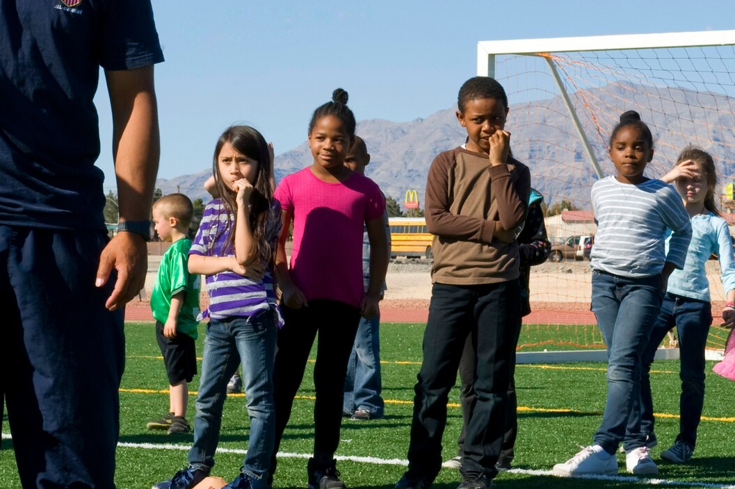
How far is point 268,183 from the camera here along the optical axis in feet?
20.2

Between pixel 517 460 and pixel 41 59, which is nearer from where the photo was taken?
pixel 41 59

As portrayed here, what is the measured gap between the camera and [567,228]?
5355 centimetres

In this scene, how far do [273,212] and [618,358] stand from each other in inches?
78.9

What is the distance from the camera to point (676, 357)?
631 inches

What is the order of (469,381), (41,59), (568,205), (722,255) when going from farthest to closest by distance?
(568,205)
(722,255)
(469,381)
(41,59)

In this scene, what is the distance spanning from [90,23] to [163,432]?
5468 millimetres

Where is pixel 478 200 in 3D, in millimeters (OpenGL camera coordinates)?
(513, 205, -6336)

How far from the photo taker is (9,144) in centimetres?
348

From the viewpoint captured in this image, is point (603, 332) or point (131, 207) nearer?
point (131, 207)

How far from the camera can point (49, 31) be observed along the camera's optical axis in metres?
3.48

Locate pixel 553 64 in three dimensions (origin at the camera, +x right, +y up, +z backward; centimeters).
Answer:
(200, 193, -1462)

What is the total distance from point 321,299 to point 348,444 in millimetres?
2142

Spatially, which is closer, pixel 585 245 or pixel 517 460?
pixel 517 460

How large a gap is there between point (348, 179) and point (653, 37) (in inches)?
339

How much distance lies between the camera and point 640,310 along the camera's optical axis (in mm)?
6972

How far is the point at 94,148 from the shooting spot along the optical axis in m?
3.62

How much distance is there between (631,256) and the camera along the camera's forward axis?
6.94m

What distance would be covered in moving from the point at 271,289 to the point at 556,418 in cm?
413

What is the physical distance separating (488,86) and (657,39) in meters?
8.38

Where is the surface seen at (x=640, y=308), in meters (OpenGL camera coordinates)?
(1.40, -0.33, -6.97)

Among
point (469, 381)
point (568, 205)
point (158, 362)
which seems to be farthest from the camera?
point (568, 205)

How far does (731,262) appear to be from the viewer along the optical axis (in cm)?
796
